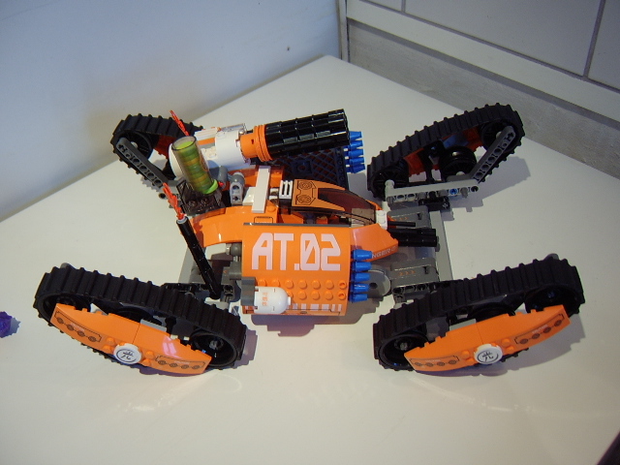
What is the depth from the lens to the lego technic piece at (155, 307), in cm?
35.1
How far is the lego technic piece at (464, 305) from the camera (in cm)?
34.2
